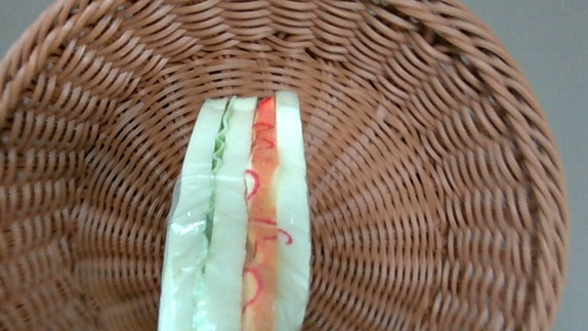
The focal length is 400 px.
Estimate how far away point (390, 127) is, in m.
0.22
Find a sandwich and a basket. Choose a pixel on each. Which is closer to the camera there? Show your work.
Sandwich: pixel (240, 263), depth ≈ 12.5 cm
Basket: pixel (425, 162), depth ≈ 21.9 cm
Compare the depths: 12.5 < 21.9
Closer to the camera: sandwich
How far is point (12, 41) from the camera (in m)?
0.23
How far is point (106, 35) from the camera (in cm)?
17.9
